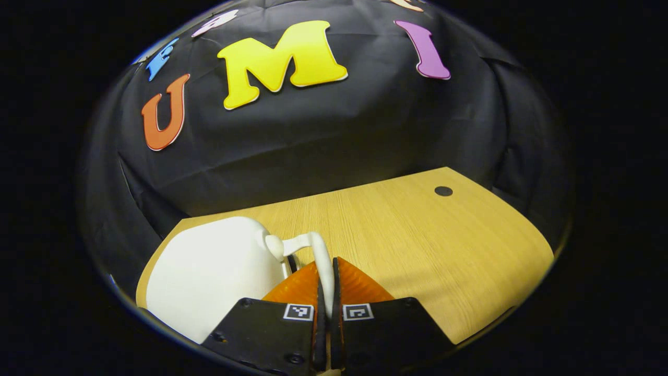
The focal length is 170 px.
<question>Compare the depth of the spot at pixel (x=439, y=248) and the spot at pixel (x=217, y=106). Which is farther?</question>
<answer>spot at pixel (x=217, y=106)</answer>
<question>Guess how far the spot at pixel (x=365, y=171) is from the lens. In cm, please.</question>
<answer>47.0</answer>
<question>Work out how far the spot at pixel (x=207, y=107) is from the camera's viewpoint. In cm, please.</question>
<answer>32.4</answer>
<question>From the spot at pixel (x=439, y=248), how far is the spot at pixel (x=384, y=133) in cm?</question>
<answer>34.3</answer>
